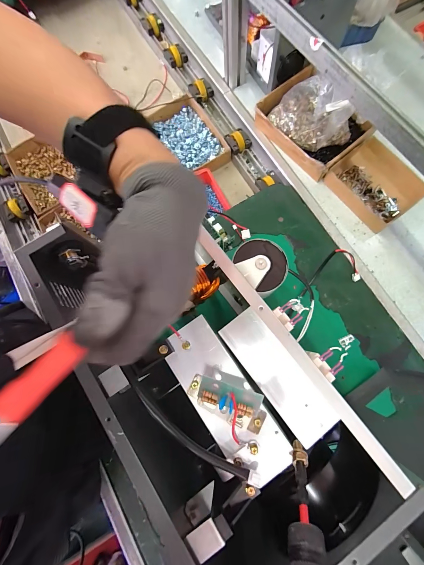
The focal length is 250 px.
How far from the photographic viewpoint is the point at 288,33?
352 millimetres

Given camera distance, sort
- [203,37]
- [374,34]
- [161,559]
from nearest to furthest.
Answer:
[161,559], [374,34], [203,37]

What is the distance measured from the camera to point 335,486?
292 mm

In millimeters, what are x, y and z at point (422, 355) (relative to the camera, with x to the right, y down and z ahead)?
(408, 139, 452)

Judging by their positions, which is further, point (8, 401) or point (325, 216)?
point (325, 216)

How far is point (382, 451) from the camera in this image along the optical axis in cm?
22.9

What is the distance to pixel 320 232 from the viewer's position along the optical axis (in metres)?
0.517

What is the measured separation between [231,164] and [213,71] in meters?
0.242

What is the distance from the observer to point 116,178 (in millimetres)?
187

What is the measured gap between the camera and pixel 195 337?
0.307m

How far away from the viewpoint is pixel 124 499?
453 millimetres

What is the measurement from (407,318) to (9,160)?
1.017 m

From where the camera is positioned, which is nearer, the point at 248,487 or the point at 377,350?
the point at 248,487

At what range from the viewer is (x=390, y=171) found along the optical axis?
0.518m

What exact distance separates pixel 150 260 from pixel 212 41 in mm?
839

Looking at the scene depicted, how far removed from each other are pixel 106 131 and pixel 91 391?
0.237 meters

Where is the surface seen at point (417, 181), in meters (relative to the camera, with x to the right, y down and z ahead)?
(0.438, -0.216, 0.489)

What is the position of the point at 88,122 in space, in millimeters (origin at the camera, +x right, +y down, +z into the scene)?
(-84, -112, 176)

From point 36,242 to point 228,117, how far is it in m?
0.598

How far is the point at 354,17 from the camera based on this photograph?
1.782 ft

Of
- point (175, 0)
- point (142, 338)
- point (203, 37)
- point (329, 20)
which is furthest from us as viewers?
point (175, 0)

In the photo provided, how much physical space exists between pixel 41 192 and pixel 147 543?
78.8cm

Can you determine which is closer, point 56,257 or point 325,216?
point 56,257
